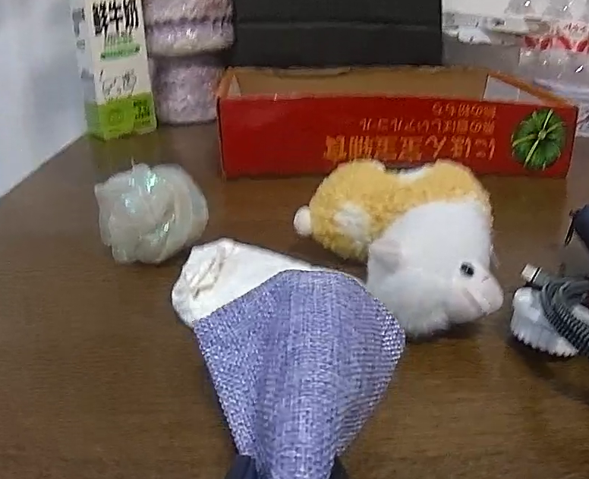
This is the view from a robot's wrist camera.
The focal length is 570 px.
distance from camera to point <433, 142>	0.484 m
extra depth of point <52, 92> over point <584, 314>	0.581 m
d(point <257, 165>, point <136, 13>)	0.318 m
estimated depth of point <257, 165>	0.484 m
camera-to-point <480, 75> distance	0.681 m
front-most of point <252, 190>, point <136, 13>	point <252, 190>
